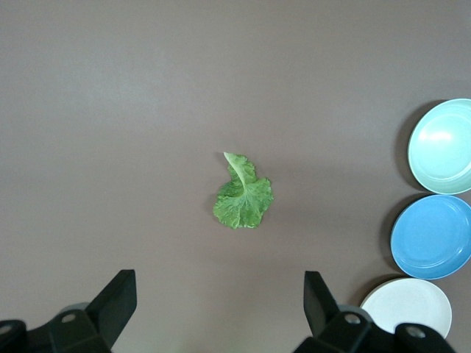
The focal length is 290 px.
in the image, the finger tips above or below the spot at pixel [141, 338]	above
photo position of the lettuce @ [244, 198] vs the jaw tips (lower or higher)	higher
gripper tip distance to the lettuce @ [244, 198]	0.426 m
